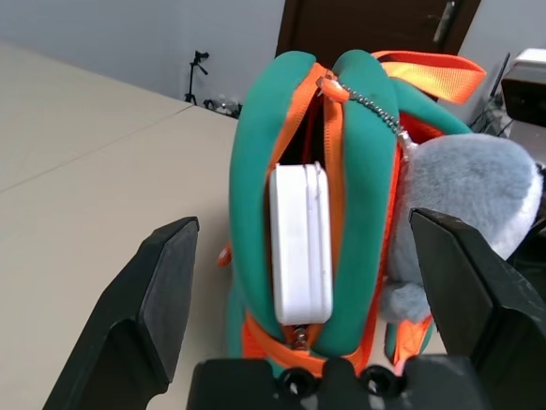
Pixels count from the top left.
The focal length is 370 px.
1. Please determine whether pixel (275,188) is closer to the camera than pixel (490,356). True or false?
false
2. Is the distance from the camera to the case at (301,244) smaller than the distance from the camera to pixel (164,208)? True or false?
true
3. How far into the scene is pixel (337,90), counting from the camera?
19.3 centimetres
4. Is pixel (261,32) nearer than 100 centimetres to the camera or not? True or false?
false
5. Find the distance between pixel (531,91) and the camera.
24.7 centimetres
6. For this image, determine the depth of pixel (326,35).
220.5 centimetres
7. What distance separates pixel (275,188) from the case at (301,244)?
3.1 centimetres
